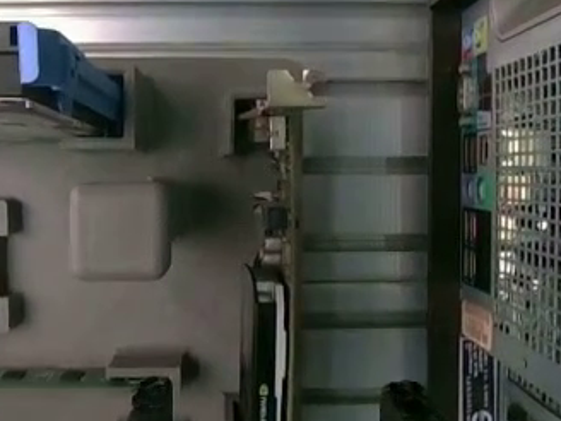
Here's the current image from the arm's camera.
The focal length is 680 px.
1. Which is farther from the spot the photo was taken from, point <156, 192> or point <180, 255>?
Point <180, 255>
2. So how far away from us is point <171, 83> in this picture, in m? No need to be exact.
0.33 m
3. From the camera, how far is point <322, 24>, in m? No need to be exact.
0.34 m
